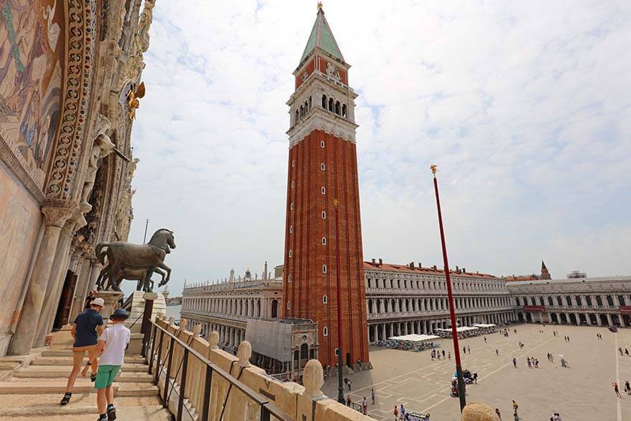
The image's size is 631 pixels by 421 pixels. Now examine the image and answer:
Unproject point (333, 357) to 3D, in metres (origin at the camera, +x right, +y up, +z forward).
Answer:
(1.74, -14.49, 28.92)

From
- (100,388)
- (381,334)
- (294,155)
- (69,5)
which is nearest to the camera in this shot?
(100,388)

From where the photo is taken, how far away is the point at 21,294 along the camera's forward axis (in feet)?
23.5

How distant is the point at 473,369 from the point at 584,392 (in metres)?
8.50

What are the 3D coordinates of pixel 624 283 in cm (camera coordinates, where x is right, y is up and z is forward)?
(6896, -1622, 6538)

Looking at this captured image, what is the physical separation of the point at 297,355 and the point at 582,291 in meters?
78.5

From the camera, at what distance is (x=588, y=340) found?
1822 inches

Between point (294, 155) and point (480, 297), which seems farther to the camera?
point (480, 297)

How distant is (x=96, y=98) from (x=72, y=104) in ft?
2.27

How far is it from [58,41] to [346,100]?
3558 cm

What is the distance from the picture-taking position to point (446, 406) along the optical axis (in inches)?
770

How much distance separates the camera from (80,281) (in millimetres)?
15914

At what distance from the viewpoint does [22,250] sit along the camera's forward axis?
6.96 m

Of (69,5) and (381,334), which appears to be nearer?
(69,5)

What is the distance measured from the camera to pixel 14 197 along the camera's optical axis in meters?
6.34

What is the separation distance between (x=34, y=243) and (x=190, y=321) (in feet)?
216

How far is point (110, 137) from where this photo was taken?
14.5m

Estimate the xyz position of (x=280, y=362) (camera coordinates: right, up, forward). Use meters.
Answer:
(-3.14, -13.68, 26.39)

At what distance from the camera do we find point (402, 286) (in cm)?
5150

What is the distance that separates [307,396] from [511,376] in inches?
1279

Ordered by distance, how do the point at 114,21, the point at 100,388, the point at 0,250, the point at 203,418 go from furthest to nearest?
the point at 114,21, the point at 0,250, the point at 100,388, the point at 203,418

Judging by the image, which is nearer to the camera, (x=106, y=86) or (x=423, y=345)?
(x=106, y=86)

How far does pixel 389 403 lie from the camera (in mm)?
20656
